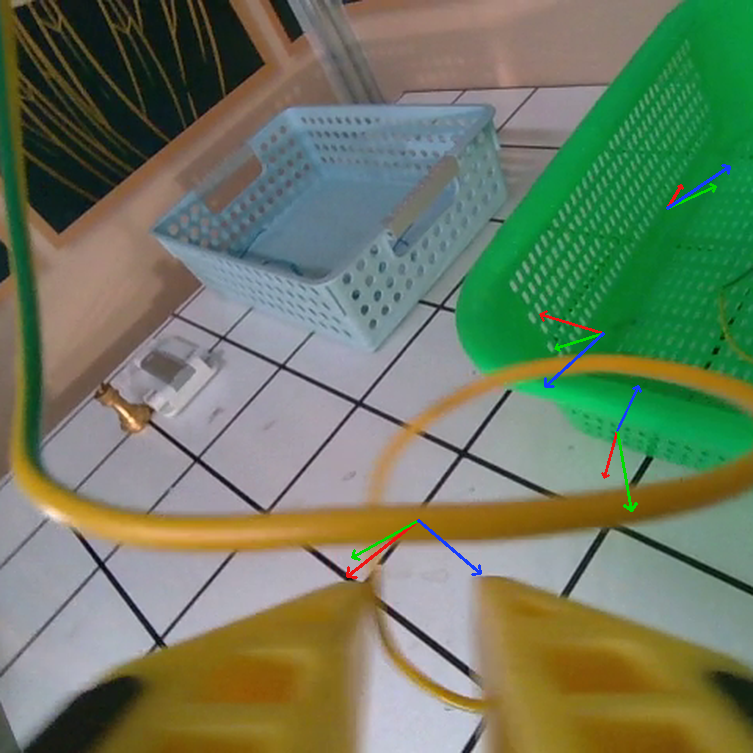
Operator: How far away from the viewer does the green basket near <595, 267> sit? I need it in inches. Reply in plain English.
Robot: Roughly 15.2 in from the viewpoint.
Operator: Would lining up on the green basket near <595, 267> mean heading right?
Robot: Yes
